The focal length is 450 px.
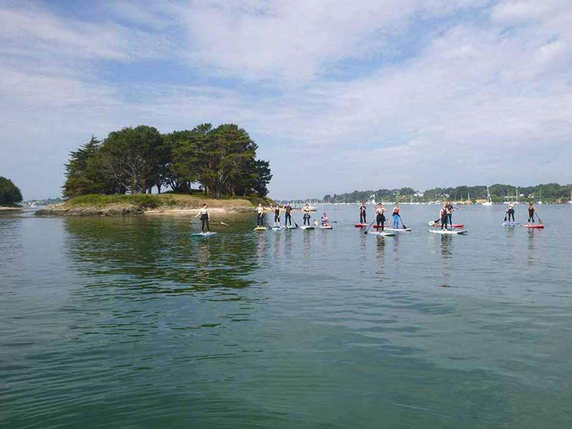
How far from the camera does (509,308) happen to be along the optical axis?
12120 mm

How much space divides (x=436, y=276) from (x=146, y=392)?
42.5ft

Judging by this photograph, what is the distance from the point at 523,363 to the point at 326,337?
3.83 meters

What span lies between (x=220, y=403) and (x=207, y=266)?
14457 millimetres

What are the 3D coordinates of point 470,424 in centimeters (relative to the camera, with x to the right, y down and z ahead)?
(246, 281, 592)

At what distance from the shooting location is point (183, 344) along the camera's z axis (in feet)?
30.8

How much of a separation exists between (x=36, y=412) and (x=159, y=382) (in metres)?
1.78

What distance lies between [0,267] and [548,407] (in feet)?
74.0

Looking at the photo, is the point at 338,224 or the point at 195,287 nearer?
the point at 195,287

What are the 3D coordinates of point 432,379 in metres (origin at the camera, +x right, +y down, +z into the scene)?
(2.45, 2.75, 7.42)

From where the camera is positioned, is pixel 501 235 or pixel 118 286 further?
pixel 501 235

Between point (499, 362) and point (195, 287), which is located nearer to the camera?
point (499, 362)

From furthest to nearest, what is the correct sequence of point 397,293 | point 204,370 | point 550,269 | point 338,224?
point 338,224
point 550,269
point 397,293
point 204,370

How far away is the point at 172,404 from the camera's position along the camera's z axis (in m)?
6.69

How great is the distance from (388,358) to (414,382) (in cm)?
111

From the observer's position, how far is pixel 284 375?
7653 mm

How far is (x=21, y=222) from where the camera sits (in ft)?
217

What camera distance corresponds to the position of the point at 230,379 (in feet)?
24.6

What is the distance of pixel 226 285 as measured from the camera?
16.1 m

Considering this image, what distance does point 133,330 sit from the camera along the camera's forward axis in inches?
414

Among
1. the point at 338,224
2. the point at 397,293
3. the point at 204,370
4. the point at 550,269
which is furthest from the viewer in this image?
the point at 338,224

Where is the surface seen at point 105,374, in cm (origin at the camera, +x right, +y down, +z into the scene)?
(-315, 279, 786)

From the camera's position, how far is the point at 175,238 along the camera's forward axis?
118ft
